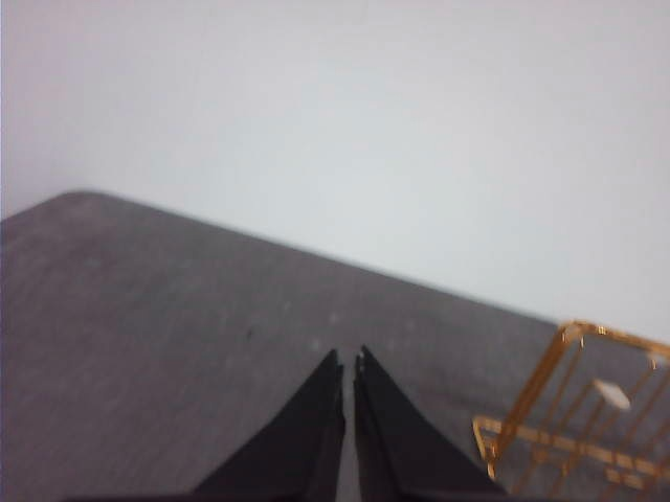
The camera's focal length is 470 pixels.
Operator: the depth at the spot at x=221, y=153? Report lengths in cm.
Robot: ~73 cm
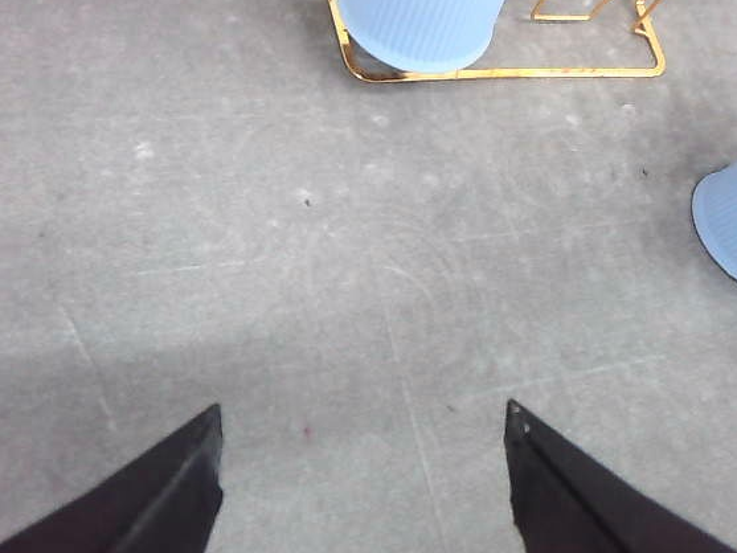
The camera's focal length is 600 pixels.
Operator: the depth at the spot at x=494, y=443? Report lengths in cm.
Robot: ~28 cm
